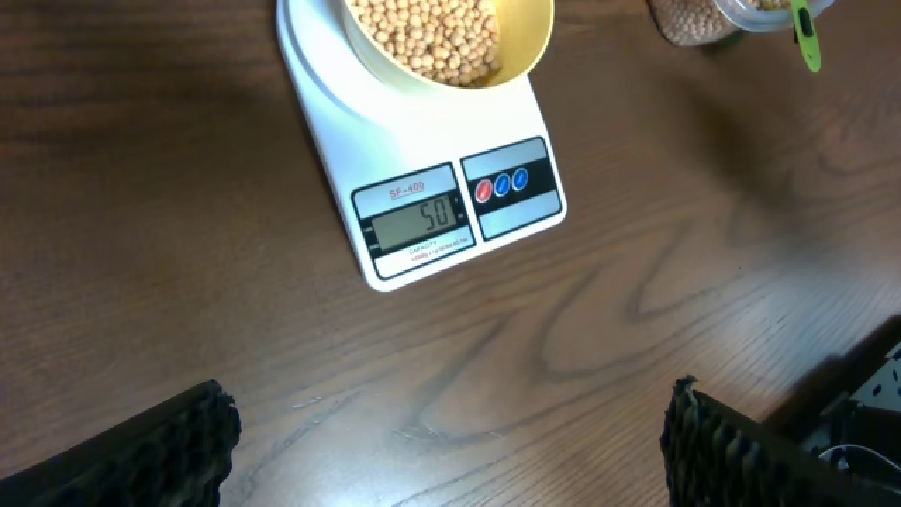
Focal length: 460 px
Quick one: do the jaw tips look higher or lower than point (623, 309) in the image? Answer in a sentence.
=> In the image, the jaw tips appear lower than point (623, 309).
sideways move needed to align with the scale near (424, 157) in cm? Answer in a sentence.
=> To be in line with the scale, the fingertips should slide 1.9 cm to the left.
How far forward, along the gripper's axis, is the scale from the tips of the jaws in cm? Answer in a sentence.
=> The forward offset of the scale from the gripper's fingertips along the tool axis is 20.8 cm.
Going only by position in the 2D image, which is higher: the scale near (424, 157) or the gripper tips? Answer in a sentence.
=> In the 2D image, the scale near (424, 157) appears higher than the gripper tips.
